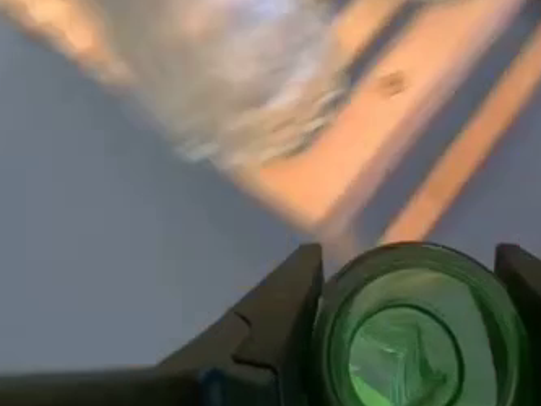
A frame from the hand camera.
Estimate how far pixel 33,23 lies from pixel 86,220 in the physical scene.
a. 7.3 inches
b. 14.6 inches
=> a. 7.3 inches
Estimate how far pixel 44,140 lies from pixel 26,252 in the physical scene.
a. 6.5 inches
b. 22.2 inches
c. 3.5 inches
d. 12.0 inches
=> c. 3.5 inches
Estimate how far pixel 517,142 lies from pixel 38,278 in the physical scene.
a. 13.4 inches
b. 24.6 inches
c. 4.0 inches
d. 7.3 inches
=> a. 13.4 inches
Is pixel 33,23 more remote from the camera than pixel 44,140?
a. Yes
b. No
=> b. No
